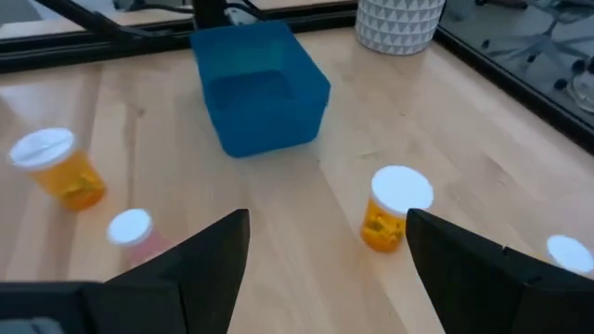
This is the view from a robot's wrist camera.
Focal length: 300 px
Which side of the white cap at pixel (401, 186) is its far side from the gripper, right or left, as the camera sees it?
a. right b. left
a
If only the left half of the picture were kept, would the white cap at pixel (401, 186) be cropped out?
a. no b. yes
b
